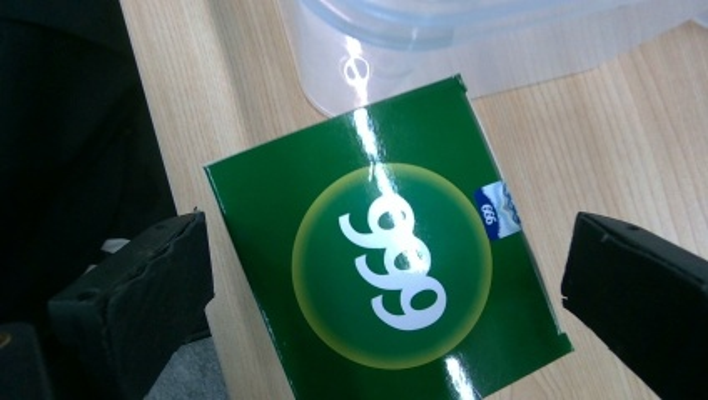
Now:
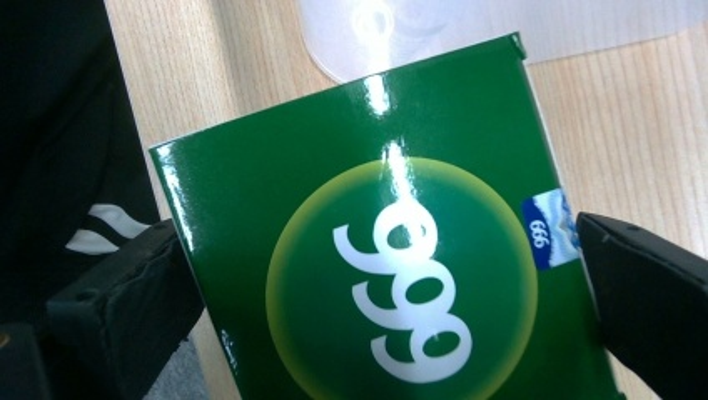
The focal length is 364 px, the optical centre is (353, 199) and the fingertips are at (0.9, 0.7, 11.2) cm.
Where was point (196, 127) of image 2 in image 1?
[215, 157]
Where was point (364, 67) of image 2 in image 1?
[350, 103]
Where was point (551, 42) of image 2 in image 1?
[501, 77]
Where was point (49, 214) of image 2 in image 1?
[65, 251]
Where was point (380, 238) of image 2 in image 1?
[372, 222]
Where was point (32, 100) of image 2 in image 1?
[63, 147]
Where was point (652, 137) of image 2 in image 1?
[590, 149]
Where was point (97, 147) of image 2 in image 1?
[113, 186]
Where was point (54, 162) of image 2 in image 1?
[74, 202]
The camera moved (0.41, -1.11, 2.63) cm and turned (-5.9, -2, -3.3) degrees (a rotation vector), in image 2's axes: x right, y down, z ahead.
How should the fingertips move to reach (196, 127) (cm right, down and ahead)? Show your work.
In image 1: (215, 157)
Lens distortion: small
Corrected for the turn = (215, 157) rotated by (5.9, 2, 3.3) degrees = (231, 112)
Disparity in x = 231 - 196 = 35 px
Pixels from centre = 231 - 353 = -122 px
Depth = (focal length × move right - pixels from centre × move ahead) / disparity = (364 × 0.41 - (-122) × 2.63) / 35 = (149.24 - (-320.86)) / 35 = 470.1 / 35 = 13.4 cm
Right of the camera = (x - centre x) × depth / focal length = (196 - 353) × 13.4 / 364 = -5.8 cm
Down from the camera = (y - centre y) × depth / focal length = (127 - 199) × 13.4 / 364 = -2.7 cm
From the fingertips = (right, down, depth) - fingertips = (-5.8, -2.7, 13.4) - (0.9, 0.7, 11.2) = (-6.7, -3.4, 2.2) cm
Would closing now pinch that exact spot? no
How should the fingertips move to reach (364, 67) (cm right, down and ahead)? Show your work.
In image 1: (350, 103)
Lens distortion: small
Corrected for the turn = (350, 103) rotated by (5.9, 2, 3.3) degrees = (370, 62)
Disparity in x = 370 - 364 = 6 px, too small to triangulate
Depth by eye ≈ 14.9 cm
Right of the camera = (x - centre x) × depth / focal length = (364 - 353) × 14.9 / 364 = 0.5 cm
Down from the camera = (y - centre y) × depth / focal length = (67 - 199) × 14.9 / 364 = -5.4 cm
From the fingertips = (right, down, depth) - fingertips = (0.5, -5.4, 14.9) - (0.9, 0.7, 11.2) = (-0.4, -6.1, 3.7) cm
Would closing now pinch that exact spot? no
